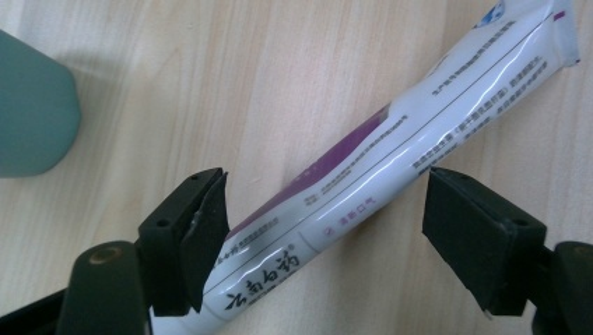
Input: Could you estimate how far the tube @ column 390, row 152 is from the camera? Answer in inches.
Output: About 4.0 in from the camera.
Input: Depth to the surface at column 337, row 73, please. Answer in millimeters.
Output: Depth: 142 mm.
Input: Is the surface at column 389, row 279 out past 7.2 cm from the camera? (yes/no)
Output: yes
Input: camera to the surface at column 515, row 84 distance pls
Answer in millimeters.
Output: About 96 mm from the camera.
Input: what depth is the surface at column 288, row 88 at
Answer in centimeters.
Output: Around 14.6 cm.
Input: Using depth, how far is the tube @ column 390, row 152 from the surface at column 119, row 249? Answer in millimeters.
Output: Around 82 mm.
